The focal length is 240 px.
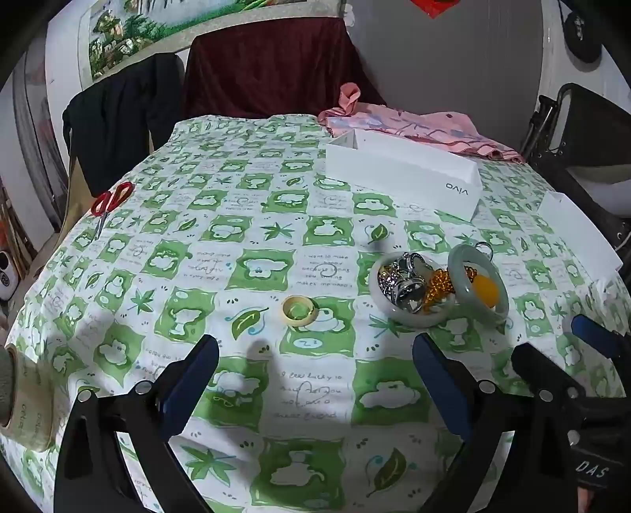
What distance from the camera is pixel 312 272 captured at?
180mm

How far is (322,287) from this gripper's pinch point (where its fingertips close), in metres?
0.046

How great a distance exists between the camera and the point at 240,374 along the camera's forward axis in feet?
0.412

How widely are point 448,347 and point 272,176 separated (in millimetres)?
267

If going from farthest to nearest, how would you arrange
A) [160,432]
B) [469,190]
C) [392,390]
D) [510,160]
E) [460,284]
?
[510,160]
[469,190]
[460,284]
[392,390]
[160,432]

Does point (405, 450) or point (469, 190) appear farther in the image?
point (469, 190)

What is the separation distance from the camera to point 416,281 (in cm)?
15.0

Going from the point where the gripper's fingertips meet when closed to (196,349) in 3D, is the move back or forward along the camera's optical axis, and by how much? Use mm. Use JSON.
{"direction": "back", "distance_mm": 43}

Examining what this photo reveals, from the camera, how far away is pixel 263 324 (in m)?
0.148

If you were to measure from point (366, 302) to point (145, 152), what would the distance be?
885 mm

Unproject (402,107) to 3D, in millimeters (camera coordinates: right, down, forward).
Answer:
(283, -535, 641)

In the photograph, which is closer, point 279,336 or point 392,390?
point 392,390

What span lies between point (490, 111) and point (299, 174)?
2.732 feet

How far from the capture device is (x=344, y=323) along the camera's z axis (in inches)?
5.92

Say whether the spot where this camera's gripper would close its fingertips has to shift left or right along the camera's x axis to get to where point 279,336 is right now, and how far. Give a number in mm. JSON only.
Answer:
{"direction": "left", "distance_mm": 23}

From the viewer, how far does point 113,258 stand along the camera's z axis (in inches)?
7.41

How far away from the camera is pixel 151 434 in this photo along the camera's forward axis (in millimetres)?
42

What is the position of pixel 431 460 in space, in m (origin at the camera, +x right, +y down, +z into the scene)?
(0.060, 0.101, 0.088)

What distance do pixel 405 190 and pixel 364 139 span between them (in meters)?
0.126

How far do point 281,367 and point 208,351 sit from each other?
0.049 m

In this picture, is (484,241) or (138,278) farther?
(484,241)

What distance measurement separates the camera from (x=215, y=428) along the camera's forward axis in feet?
0.334

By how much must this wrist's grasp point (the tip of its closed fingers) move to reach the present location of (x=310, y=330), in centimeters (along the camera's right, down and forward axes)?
(-0.4, 0.3, 1.6)

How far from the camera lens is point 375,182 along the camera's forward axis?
10.31 inches

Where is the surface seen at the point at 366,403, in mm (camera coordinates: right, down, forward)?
(26, 72, 115)

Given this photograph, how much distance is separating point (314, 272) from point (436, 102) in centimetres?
81.1

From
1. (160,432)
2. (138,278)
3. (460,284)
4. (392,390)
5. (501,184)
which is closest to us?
(160,432)
